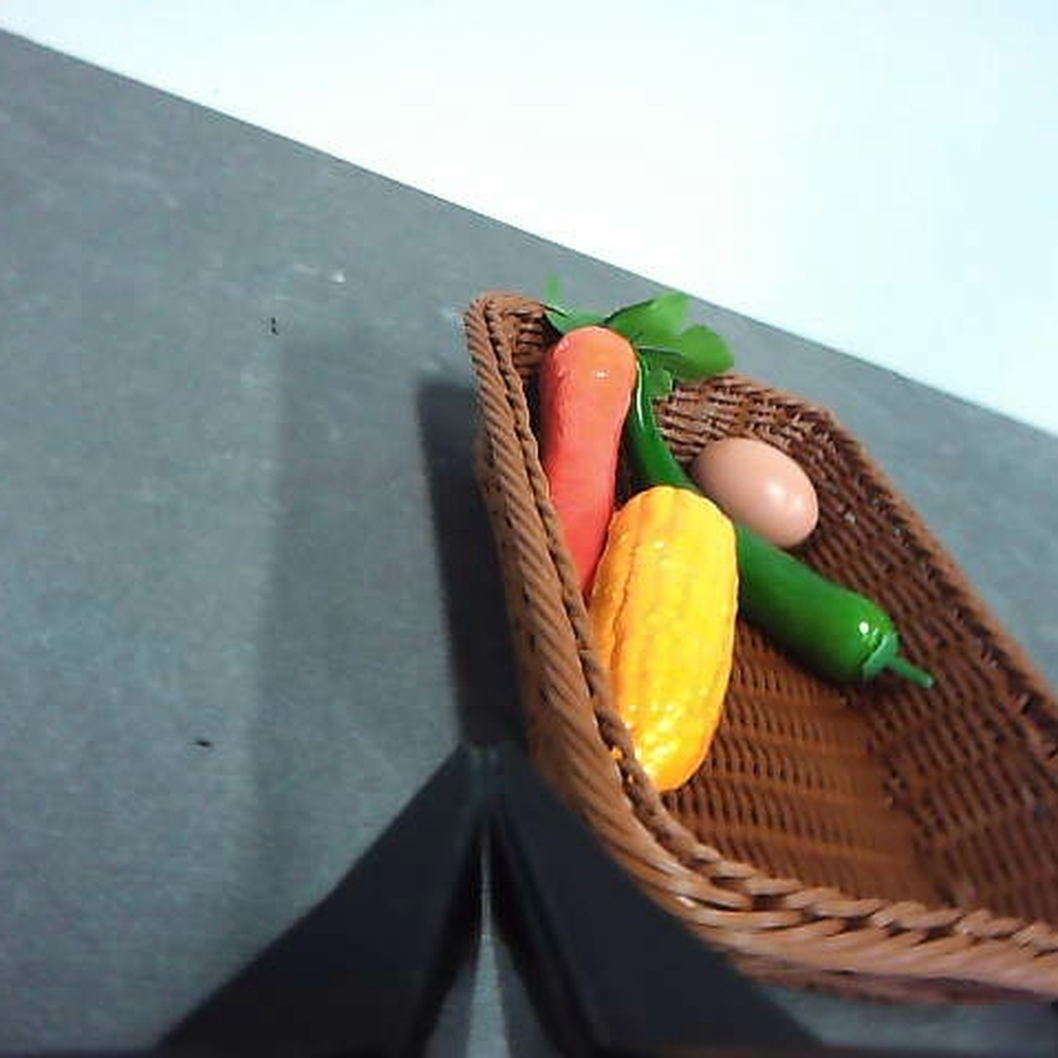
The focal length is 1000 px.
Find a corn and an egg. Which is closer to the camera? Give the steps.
Corn: pixel (664, 629), depth: about 29.3 cm
Egg: pixel (757, 490), depth: about 43.7 cm
Comparison: 29.3 < 43.7
Closer to the camera: corn
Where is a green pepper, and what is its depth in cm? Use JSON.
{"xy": [790, 600], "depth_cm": 38.2}
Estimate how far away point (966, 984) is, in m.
0.266
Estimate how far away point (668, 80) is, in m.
0.716
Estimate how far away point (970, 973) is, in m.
0.223
